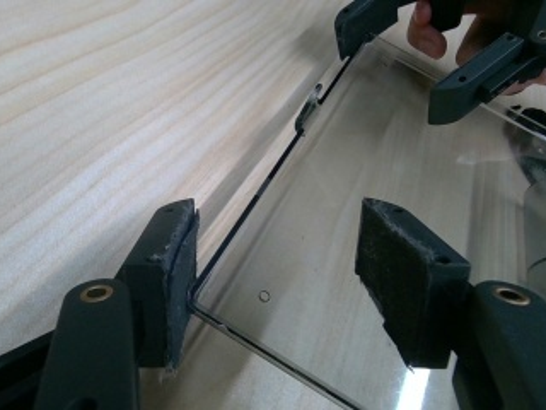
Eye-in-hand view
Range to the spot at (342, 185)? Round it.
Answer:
Estimated at 17 centimeters.
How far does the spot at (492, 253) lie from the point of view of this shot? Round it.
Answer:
20 centimeters, roughly.
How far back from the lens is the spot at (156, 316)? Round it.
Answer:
Somewhere near 7 centimeters.
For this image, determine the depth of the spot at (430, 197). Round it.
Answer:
20 centimeters from the camera.
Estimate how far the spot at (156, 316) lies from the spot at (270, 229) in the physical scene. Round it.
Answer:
About 8 centimeters, straight-line.
